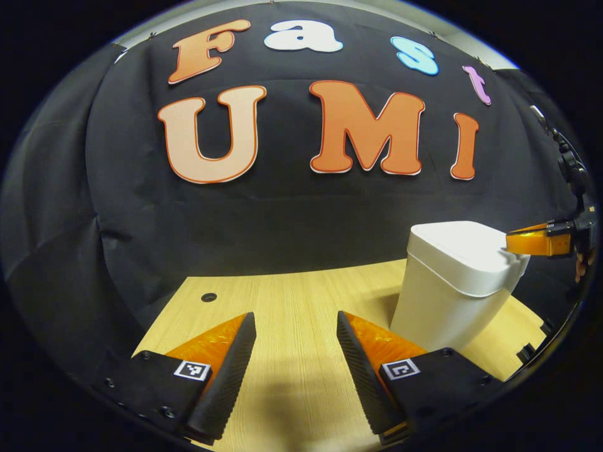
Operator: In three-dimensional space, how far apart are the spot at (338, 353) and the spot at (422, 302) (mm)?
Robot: It comes to 238 mm.
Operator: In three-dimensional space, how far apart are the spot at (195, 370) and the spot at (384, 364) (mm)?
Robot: It comes to 86 mm.
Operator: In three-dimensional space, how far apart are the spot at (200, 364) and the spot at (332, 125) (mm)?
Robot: It comes to 604 mm.
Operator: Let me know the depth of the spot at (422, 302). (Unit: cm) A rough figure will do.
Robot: I'd say 30 cm.
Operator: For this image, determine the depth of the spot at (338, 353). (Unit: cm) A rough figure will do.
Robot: The camera is 38 cm from the spot at (338, 353).
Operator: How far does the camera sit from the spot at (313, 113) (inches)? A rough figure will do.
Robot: That's 19 in.
